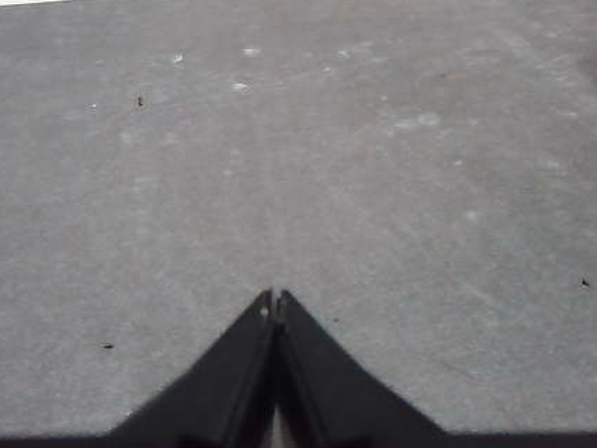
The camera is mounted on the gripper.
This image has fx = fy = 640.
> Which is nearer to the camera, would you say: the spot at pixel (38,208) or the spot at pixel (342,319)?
The spot at pixel (342,319)
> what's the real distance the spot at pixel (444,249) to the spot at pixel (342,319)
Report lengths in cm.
7.3 cm
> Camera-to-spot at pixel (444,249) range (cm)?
32.6 cm
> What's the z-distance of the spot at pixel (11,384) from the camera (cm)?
26.2 cm
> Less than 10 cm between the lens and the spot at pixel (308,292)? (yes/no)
No
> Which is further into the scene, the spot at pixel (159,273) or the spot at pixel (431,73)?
The spot at pixel (431,73)
